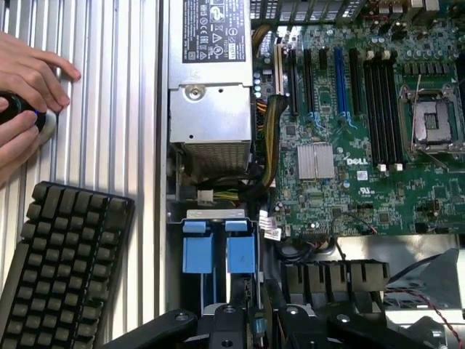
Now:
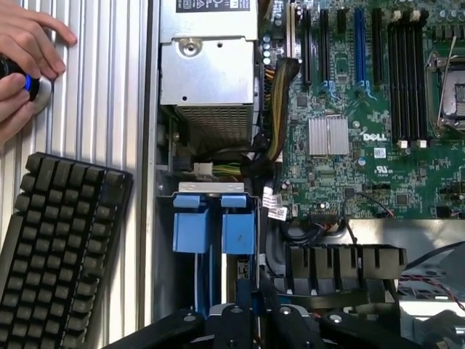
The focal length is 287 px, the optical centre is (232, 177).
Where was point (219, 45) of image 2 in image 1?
[220, 90]
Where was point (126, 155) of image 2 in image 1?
[128, 182]
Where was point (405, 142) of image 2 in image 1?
[384, 165]
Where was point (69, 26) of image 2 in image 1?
[73, 63]
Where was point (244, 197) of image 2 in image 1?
[245, 222]
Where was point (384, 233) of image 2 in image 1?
[370, 249]
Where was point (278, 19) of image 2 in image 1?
[267, 57]
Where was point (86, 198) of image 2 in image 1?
[91, 224]
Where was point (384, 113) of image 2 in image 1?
[364, 139]
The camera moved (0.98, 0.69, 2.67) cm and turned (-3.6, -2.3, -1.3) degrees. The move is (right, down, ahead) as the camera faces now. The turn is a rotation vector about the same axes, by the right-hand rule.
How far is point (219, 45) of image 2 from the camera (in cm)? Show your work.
Match in image 1: (220, 90)
Lens distortion: small
Corrected for the turn = (220, 90) rotated by (3.6, 2.3, 1.3) degrees = (234, 70)
Shift in y = 70 − 45 = 25 px
Pixels from centre = 70 − 177 = -107 px
Depth = (focal length × move down − pixels from centre × move ahead) ÷ shift = (287 × 0.69 − (-107) × 2.67) ÷ 25 = (198.03 − (-285.69)) ÷ 25 = 483.72 ÷ 25 = 19.3 cm
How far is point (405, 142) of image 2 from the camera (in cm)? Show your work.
Match in image 1: (384, 165)
Lens distortion: small
Corrected for the turn = (384, 165) rotated by (3.6, 2.3, 1.3) degrees = (400, 150)
Shift in y = 150 − 142 = 8 px, too small to triangulate
Depth ≈ 30.3 cm
